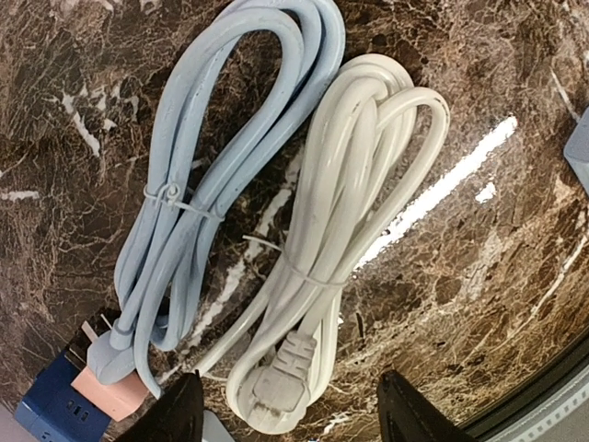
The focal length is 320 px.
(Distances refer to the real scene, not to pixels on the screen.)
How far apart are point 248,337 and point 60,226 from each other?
124mm

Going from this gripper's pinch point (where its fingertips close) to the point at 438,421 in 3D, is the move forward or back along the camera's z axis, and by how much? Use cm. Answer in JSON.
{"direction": "back", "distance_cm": 3.7}

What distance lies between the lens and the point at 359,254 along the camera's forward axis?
0.116 metres

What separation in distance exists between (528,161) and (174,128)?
15.5 centimetres

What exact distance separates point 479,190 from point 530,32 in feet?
0.277

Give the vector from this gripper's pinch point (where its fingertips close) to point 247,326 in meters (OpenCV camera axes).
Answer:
(-0.022, -0.004, 0.053)

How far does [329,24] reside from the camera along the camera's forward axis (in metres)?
0.095

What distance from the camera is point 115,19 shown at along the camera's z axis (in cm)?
11.0

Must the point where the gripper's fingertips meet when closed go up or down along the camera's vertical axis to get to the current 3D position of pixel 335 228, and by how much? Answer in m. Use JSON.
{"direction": "up", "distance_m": 0.052}

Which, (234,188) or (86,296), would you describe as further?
(86,296)

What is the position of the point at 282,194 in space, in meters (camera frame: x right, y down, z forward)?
(-0.002, -0.012, 0.134)

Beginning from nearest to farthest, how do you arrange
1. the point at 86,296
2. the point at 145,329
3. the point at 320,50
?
the point at 320,50 → the point at 145,329 → the point at 86,296

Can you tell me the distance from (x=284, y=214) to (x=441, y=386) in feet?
0.504

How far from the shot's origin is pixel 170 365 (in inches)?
6.87

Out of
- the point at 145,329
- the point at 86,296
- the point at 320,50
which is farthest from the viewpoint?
the point at 86,296

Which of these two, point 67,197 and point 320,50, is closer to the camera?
point 320,50

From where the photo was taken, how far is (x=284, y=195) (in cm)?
13.4

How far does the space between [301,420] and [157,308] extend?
0.441ft

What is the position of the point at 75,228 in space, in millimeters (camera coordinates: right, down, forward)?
(-117, 4, 147)

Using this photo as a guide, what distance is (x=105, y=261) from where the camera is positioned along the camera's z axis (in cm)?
15.2

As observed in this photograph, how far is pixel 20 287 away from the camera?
168 millimetres

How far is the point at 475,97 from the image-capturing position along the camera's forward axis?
0.114 meters

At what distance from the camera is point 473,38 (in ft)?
0.345

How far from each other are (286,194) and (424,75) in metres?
0.079

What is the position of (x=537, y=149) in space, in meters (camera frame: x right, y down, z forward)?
(0.123, -0.036, 0.118)

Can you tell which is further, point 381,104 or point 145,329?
point 145,329

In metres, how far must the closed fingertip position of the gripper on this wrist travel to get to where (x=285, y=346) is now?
0.028
